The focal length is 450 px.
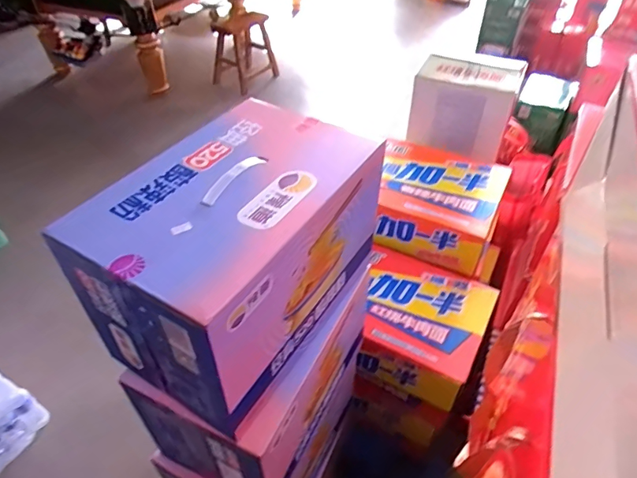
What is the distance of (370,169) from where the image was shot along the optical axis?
615 millimetres

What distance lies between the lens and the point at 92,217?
0.52 meters

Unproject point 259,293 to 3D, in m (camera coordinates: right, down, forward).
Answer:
(-0.062, 0.057, 0.469)

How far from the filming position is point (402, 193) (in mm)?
1251

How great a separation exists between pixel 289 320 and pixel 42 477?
53.31 inches

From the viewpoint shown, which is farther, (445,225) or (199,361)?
(445,225)

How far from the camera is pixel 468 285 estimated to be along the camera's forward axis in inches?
44.83

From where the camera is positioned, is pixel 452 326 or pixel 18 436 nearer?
pixel 452 326

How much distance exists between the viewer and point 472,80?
52.28 inches

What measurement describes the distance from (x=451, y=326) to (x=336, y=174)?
637mm

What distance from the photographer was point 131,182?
55.4 centimetres

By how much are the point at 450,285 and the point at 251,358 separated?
29.17 inches

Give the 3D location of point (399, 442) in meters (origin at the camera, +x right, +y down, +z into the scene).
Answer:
(0.212, 0.533, 1.176)

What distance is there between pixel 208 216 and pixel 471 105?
108.6cm

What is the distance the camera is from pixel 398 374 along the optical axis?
1050 mm

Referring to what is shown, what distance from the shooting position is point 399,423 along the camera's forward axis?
3.907 feet

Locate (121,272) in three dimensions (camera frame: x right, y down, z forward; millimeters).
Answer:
(-198, 34, 450)

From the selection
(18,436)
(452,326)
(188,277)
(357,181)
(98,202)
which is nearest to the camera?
(188,277)

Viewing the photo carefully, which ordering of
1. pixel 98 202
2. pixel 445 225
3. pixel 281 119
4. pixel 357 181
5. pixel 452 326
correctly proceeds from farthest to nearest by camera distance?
1. pixel 445 225
2. pixel 452 326
3. pixel 281 119
4. pixel 357 181
5. pixel 98 202

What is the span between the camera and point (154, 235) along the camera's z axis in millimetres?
483

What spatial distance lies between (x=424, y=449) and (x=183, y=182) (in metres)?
0.95

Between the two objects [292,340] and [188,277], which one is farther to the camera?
[292,340]

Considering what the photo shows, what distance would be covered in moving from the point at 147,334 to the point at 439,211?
838 mm
